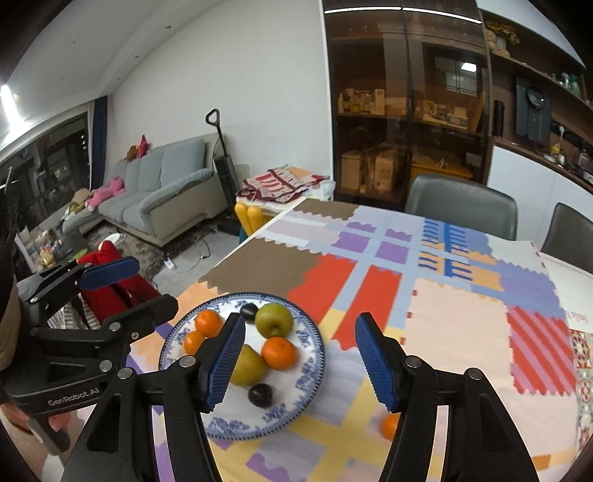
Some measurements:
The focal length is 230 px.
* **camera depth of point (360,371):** 24.0 cm
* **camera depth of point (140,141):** 245.7 cm
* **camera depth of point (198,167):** 189.5 cm
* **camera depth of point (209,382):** 6.8 cm
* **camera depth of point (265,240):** 49.5 cm
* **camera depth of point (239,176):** 198.3 cm
